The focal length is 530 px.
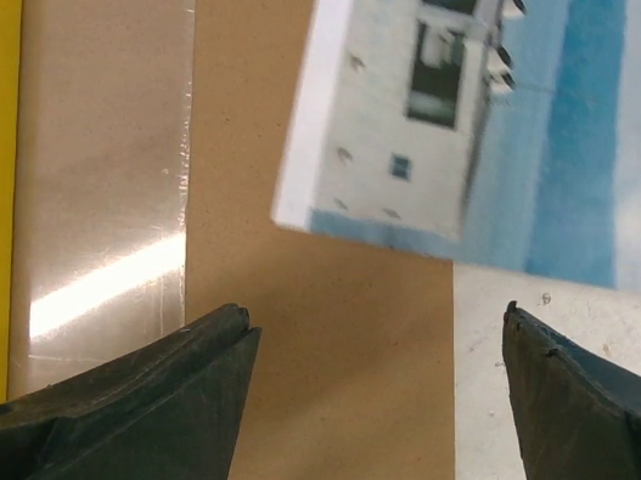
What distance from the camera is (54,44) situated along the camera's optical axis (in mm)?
202

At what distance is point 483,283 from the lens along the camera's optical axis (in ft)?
0.751

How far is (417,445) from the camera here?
8.54 inches

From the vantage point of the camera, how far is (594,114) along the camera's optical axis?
244 mm

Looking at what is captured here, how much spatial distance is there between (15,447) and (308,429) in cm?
16.0

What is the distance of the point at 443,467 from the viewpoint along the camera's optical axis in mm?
218

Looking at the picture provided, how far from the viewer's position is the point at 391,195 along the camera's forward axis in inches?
8.73

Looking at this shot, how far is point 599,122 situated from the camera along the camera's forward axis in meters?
0.244

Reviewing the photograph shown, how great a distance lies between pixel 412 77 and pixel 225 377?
156mm

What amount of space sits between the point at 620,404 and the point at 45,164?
0.196 metres

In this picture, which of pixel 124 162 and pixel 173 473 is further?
pixel 124 162

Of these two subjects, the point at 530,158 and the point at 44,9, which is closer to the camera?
the point at 44,9

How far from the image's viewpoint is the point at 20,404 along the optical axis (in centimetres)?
8.5

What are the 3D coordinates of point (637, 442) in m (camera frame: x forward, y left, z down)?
(0.059, -0.039, 0.025)

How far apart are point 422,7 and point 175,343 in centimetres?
18.6

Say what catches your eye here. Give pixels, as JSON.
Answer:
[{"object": "clear glazing sheet", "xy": [111, 201]}]

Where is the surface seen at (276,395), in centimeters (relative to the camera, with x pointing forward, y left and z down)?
(20.8, 1.6, 6.1)

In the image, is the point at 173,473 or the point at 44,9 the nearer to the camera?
the point at 173,473
